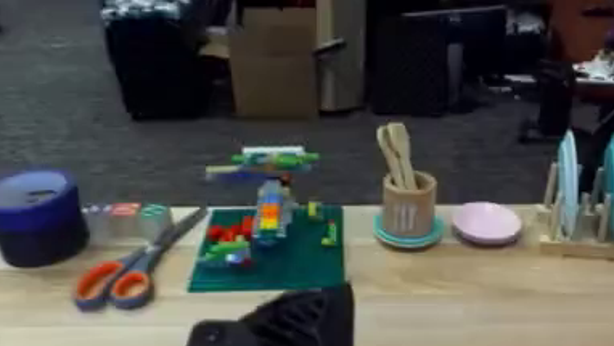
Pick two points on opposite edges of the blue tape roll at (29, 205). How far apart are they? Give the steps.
True span ~ 11.0 cm
Edge pixels: (22, 172), (45, 264)
Span in pixels = sqrt((45 - 22)**2 + (264 - 172)**2) = 95 px
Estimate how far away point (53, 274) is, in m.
0.623
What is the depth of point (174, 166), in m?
2.815
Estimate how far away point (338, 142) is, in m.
3.020
